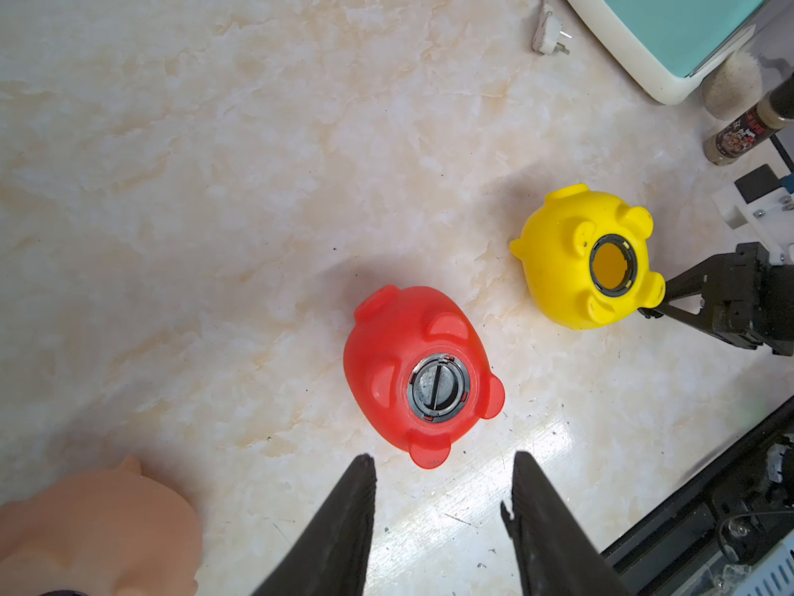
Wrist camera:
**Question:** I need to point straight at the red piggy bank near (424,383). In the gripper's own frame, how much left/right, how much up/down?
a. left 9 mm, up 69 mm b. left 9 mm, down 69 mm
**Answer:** b

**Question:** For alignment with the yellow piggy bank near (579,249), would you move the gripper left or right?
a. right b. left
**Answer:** a

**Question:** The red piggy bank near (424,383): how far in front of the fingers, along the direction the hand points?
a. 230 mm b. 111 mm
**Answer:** b

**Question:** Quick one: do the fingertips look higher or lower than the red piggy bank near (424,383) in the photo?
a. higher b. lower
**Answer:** b

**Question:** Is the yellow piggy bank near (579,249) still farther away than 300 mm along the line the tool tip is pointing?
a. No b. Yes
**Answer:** a

